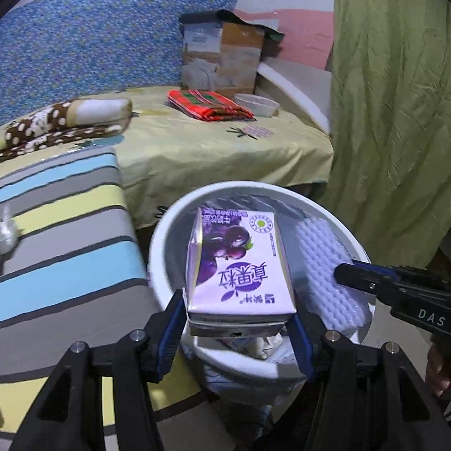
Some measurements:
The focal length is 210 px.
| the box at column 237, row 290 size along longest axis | 3 inches. |
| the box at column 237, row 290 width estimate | 2 inches. |
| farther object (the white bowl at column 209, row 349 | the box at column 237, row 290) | The white bowl. |
